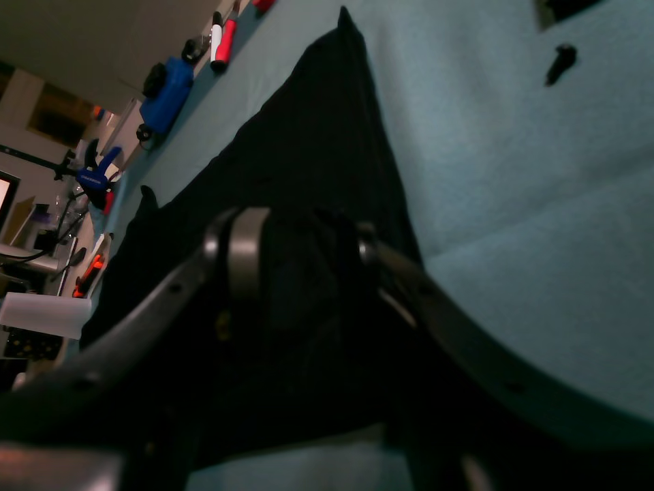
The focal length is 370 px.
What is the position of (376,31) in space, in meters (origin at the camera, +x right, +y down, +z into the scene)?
(0.037, -0.164, 0.289)

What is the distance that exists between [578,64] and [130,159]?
0.751 meters

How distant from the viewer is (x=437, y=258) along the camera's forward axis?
0.654ft

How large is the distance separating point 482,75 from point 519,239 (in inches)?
3.93

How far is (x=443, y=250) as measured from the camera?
7.81 inches

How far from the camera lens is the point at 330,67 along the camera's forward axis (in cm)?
31.3

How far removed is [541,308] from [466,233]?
0.049m

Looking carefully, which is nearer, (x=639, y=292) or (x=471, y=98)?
(x=639, y=292)

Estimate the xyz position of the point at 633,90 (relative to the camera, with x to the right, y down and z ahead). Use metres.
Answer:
(0.128, -0.065, 0.163)

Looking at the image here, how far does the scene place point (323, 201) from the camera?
0.270 m

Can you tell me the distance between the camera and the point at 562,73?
185 mm

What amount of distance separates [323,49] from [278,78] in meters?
0.079

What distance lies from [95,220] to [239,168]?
62.0 centimetres

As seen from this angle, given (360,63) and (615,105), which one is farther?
(360,63)

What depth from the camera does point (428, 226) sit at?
209mm

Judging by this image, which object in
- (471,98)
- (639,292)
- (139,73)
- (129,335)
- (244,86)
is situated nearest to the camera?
(129,335)

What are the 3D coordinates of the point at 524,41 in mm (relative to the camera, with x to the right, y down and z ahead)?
(104, -107, 203)

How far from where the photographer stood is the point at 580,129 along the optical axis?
0.173 meters

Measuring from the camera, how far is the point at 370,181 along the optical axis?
244 millimetres

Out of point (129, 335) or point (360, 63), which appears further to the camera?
point (360, 63)

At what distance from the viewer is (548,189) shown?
17.4 cm

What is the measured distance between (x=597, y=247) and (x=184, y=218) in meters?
0.386

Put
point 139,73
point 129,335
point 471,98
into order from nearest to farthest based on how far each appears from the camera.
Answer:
point 129,335
point 471,98
point 139,73
